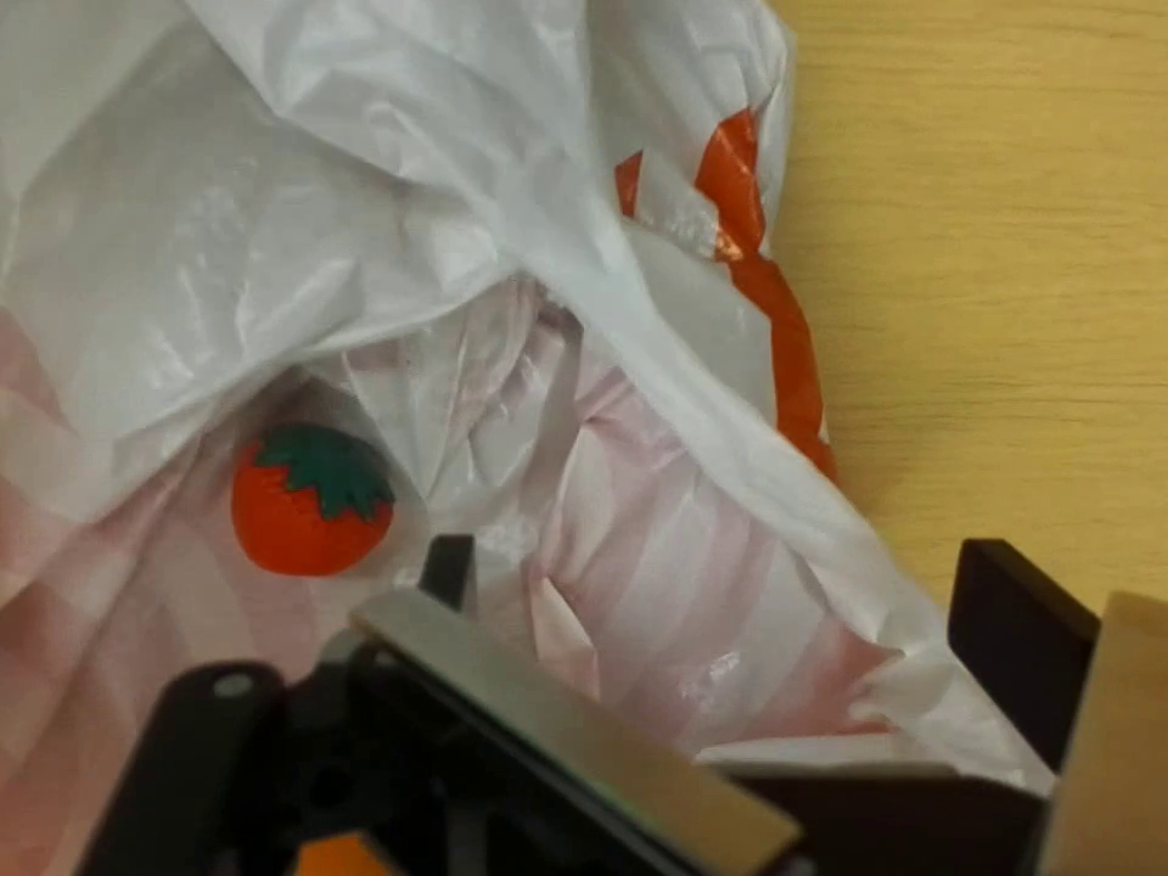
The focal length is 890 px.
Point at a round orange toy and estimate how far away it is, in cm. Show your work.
Location: (309, 484)
Endpoints: (233, 494), (392, 506)
Size in pixels = sqrt((392 - 233)^2 + (506 - 494)^2) = 159 px
Physical size: about 4.4 cm
Distance = focal length * physical size / size in pixels = 890 * 4.4 / 159 = 24.6 cm
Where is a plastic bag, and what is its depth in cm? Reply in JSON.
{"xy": [201, 220], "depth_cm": 25.2}
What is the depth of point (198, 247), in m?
0.252
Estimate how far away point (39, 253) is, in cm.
24.9
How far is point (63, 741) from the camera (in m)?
0.287
